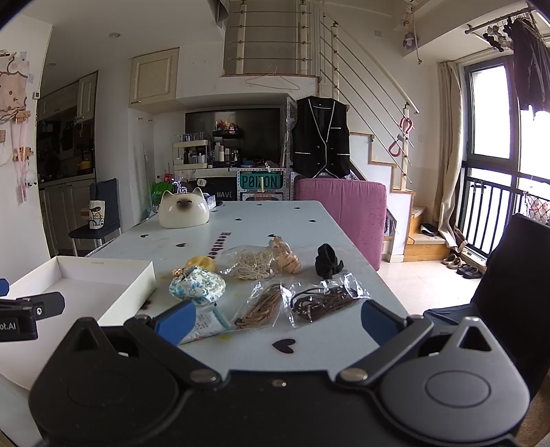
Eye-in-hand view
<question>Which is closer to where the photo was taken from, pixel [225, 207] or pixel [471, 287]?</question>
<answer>Comparing pixel [225, 207] with pixel [471, 287], the nearer to the camera is pixel [225, 207].</answer>
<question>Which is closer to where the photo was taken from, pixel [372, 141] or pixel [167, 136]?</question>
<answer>Comparing pixel [372, 141] with pixel [167, 136], the nearer to the camera is pixel [372, 141].</answer>
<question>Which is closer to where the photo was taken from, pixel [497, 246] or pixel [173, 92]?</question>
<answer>Comparing pixel [497, 246] with pixel [173, 92], the nearer to the camera is pixel [497, 246].</answer>
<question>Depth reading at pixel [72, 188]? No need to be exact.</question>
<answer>Looking through the camera, pixel [72, 188] is about 198 centimetres away.</answer>
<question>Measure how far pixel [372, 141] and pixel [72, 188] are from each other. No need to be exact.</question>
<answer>The segment joining pixel [372, 141] and pixel [72, 188] has a length of 297 centimetres.</answer>
